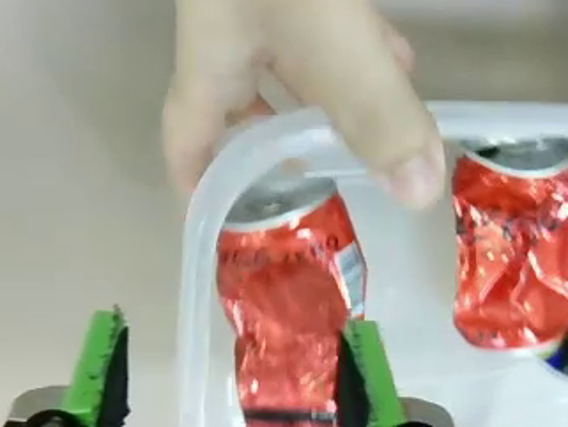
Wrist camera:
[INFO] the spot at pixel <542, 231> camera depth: 0.260 m
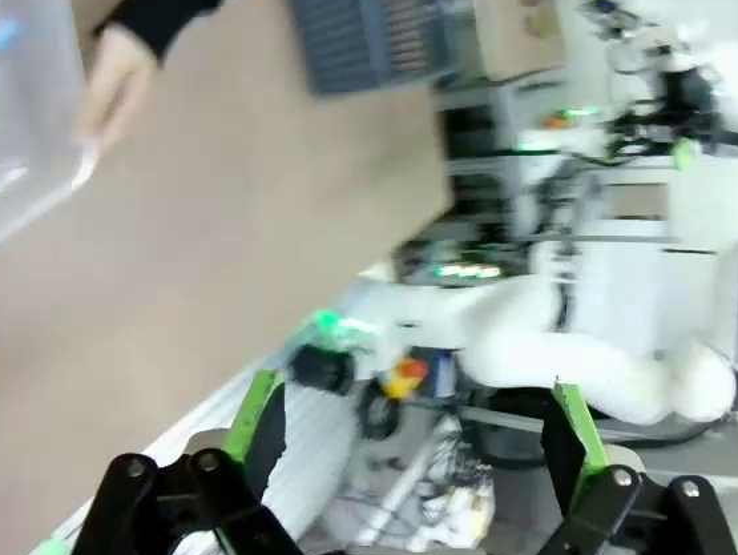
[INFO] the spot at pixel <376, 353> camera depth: 0.935 m
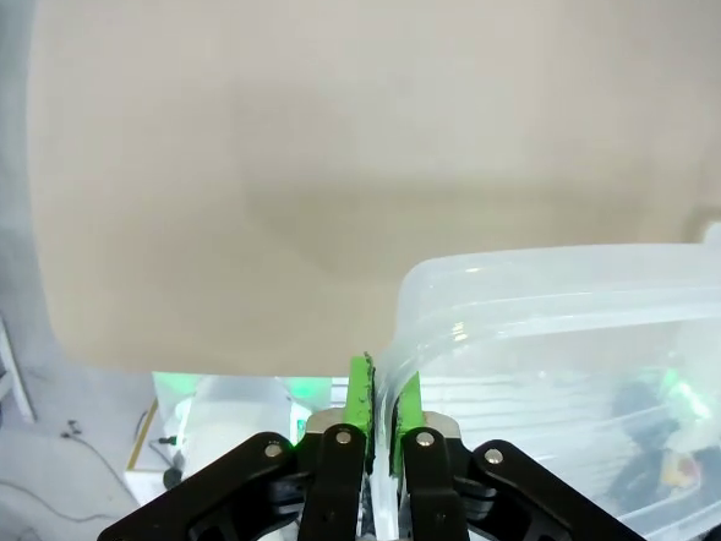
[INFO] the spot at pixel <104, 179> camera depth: 0.323 m
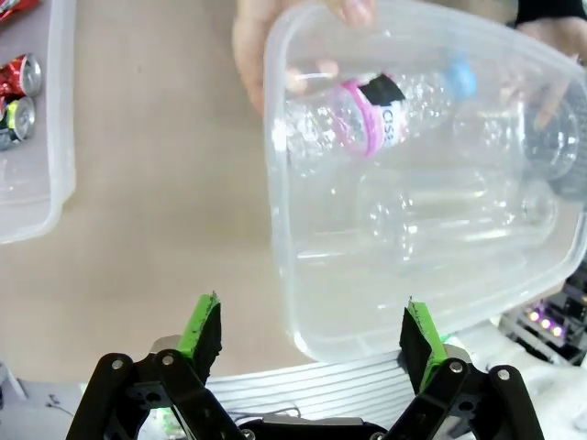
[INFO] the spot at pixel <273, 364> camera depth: 0.476 m
